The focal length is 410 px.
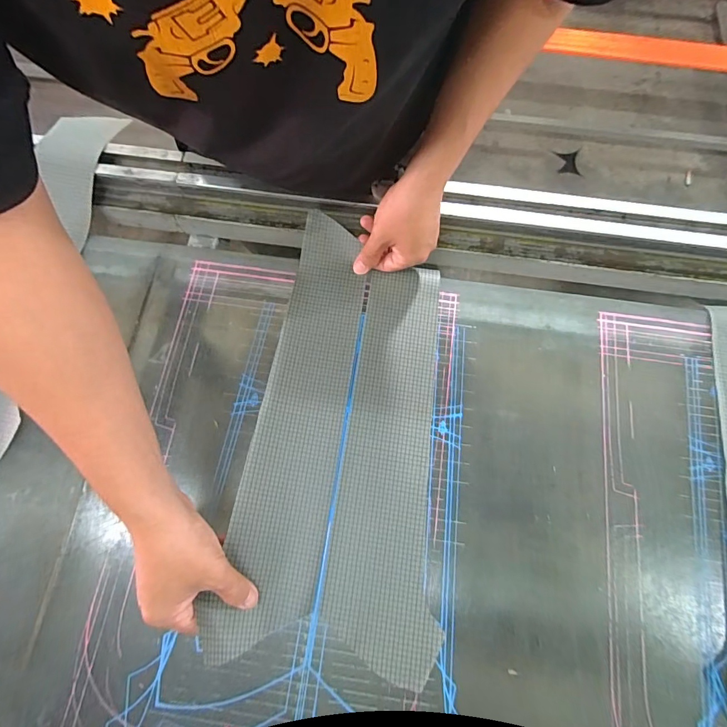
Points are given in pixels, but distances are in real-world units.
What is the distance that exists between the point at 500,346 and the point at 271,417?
0.274 m

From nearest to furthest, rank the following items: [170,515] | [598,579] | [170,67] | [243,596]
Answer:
[170,67], [170,515], [243,596], [598,579]

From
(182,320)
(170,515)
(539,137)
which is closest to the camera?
(170,515)

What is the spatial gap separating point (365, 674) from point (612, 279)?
0.522 meters

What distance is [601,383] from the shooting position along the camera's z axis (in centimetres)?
46.7

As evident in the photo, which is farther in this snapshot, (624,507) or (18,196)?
(624,507)

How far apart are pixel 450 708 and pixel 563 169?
1764 millimetres

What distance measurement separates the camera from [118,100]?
300mm

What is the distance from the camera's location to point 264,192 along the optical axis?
50.8 centimetres

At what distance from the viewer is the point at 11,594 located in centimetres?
39.5

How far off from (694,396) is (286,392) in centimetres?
46.0

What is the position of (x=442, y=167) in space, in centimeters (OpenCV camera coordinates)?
(7.6, -18.9, 39.4)

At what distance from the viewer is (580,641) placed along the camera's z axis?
0.394 meters

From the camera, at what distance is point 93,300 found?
0.294 meters

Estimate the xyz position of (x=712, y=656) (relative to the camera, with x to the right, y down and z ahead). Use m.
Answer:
(0.331, 0.278, 0.389)

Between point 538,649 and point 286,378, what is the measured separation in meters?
0.366

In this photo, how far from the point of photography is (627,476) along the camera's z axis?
43.3 centimetres

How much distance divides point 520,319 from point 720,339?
0.228 metres

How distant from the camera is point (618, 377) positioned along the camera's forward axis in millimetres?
467

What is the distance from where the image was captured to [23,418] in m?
0.444

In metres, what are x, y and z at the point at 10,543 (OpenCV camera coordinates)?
(-0.356, 0.181, 0.412)

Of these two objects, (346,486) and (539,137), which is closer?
(346,486)
